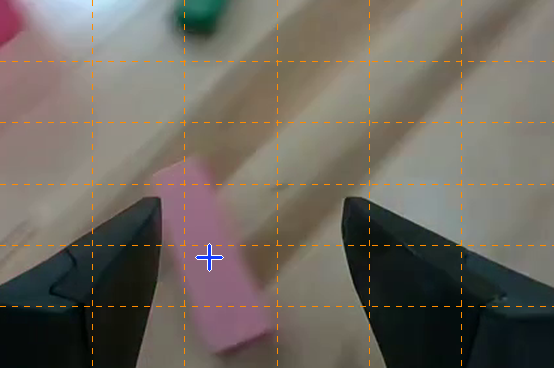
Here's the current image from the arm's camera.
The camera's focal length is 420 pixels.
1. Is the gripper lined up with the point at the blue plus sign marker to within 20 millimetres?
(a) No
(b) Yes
(a)
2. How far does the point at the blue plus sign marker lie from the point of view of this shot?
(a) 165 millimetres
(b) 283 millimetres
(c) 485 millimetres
(a)
